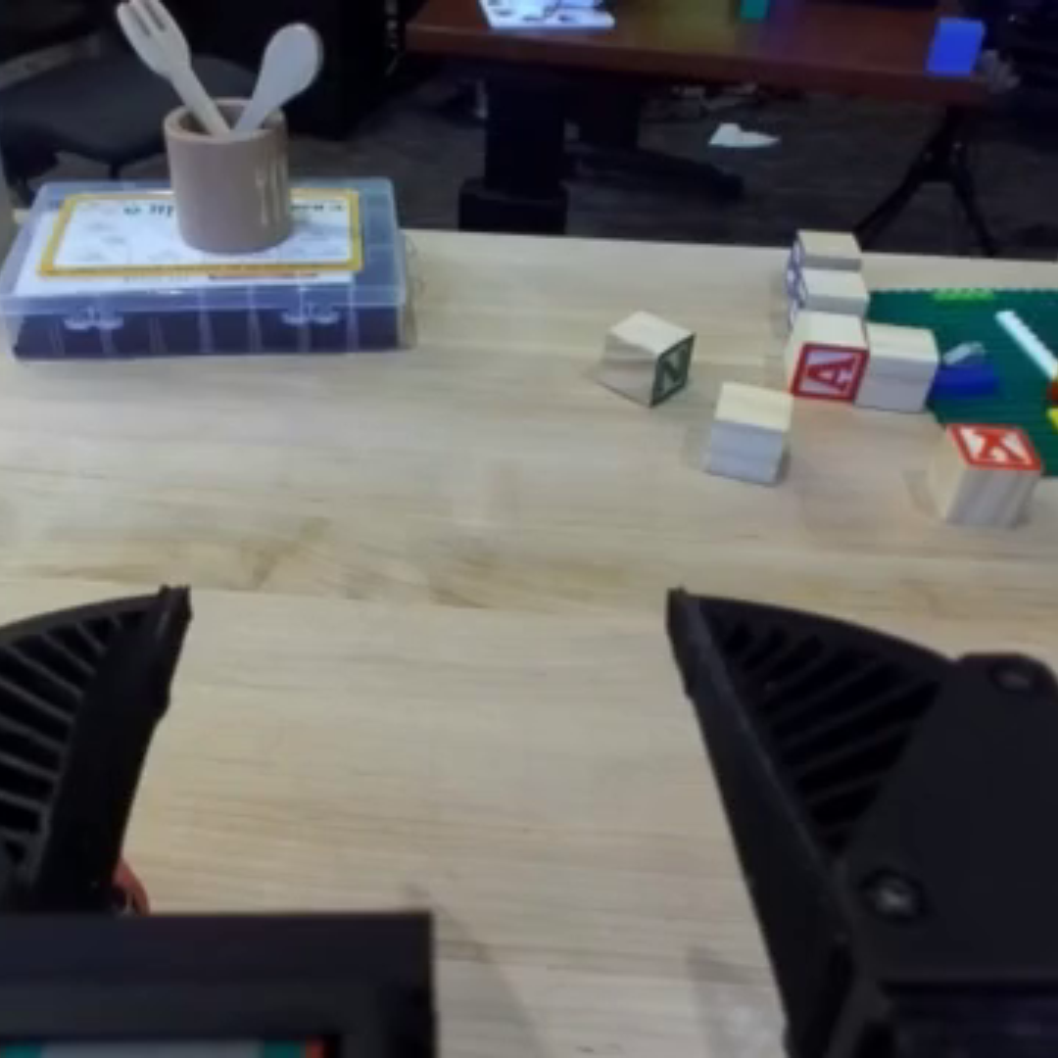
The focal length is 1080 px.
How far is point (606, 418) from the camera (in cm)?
49.8
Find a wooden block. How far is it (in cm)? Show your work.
Pixel: (650, 342)
Edges: (607, 343), (686, 375)
Apparent size = sqrt((686 - 607)^2 + (375 - 343)^2) = 85 px
Physical size ≈ 4.0 cm
Depth = focal length * physical size / apparent size = 1080 * 4.0 / 85 = 50.8 cm
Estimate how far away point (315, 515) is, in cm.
44.3
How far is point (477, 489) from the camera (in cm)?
45.8
